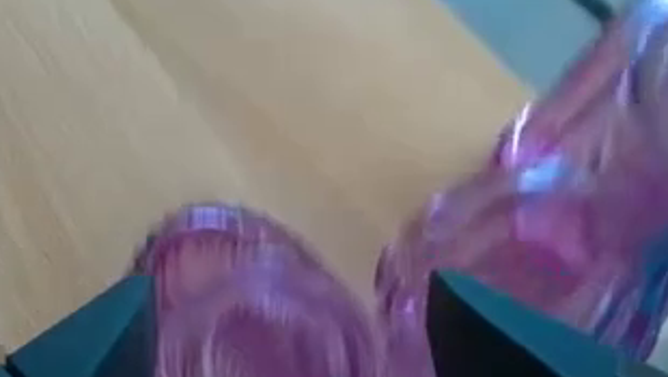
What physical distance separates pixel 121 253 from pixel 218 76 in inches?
2.82

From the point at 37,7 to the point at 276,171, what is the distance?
0.325 feet

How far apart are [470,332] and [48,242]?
13.4cm

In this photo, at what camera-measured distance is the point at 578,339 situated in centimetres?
8.5

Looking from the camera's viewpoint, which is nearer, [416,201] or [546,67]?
[416,201]

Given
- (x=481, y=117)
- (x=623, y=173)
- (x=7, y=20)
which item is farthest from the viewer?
(x=481, y=117)

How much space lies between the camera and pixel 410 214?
22.4 cm

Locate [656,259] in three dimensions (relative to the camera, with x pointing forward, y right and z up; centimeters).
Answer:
(13.3, 5.6, -1.3)

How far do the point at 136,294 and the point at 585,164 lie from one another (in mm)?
83

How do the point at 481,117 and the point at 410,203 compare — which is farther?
the point at 481,117

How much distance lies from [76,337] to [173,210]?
0.13 metres

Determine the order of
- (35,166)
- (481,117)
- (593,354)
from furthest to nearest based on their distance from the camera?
(481,117) > (35,166) > (593,354)

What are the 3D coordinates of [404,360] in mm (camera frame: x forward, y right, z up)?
(185, 17, -44)

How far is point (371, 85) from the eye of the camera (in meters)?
0.25

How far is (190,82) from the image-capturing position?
0.740ft

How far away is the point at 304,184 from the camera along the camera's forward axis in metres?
0.22

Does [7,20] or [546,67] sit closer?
[7,20]

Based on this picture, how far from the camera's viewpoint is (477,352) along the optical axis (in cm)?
9.1

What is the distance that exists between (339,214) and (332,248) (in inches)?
0.47

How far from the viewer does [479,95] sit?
0.26 m

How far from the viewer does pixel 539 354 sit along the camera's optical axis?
7.9 centimetres

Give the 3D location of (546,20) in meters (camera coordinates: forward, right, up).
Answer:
(1.700, 0.481, 0.389)

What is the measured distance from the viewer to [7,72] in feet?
0.68
